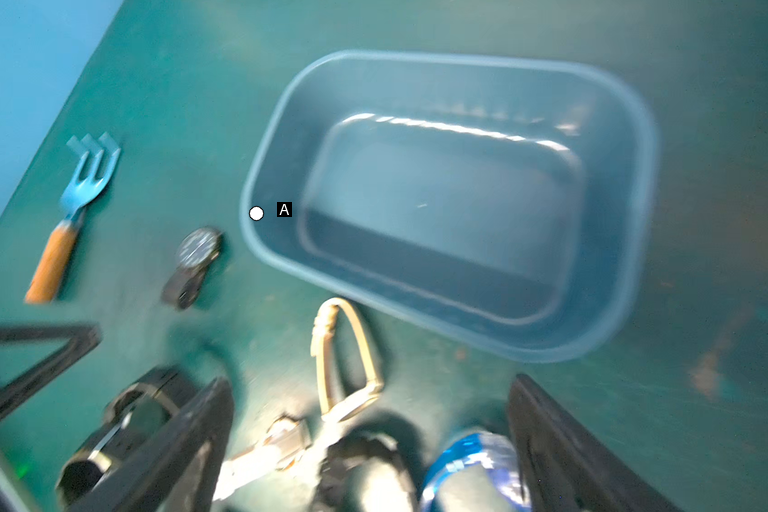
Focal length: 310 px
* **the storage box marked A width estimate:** 6.6 inches
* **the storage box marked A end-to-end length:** 9.7 inches
